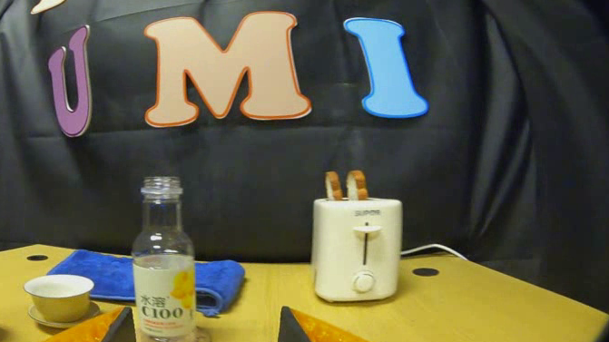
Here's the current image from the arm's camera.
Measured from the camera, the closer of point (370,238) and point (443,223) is point (370,238).
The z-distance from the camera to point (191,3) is 50.6 cm.
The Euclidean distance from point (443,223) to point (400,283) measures 27.4 cm.
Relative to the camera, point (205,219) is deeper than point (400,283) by 8.0 cm.
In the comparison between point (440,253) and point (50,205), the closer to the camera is point (50,205).
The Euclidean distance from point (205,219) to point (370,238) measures 35.4 cm.
